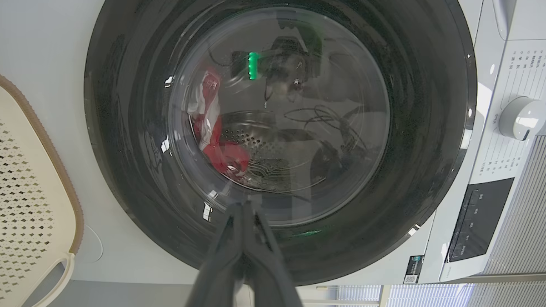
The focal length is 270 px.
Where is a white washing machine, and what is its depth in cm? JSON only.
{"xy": [326, 92], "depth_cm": 36.6}
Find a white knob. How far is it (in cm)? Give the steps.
Position in the image: (524, 115)
Endpoints: (502, 113), (543, 124)
Apparent size = sqrt((543 - 502)^2 + (124 - 113)^2) = 42 px
Actual size ≈ 5.5 cm
Distance from the camera = focal length * actual size / apparent size = 270 * 5.5 / 42 = 35.4 cm
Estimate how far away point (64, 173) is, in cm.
39.6
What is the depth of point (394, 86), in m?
0.312
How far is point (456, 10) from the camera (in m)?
0.251
